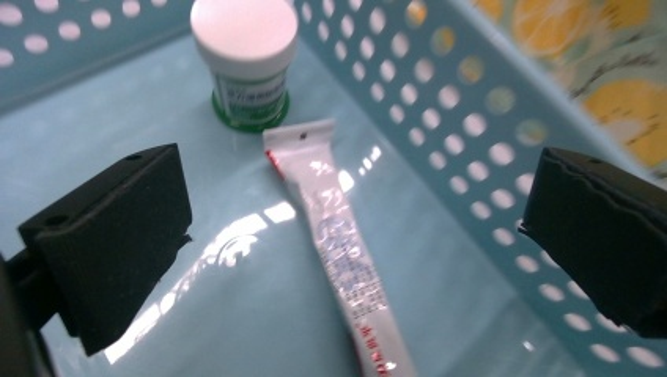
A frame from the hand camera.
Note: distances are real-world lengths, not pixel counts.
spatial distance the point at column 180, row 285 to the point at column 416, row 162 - 12.4 cm
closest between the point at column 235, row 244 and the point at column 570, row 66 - the point at column 235, row 244
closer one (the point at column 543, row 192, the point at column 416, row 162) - the point at column 543, row 192
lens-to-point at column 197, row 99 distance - 17.7 cm
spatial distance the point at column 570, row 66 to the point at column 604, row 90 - 2.1 cm
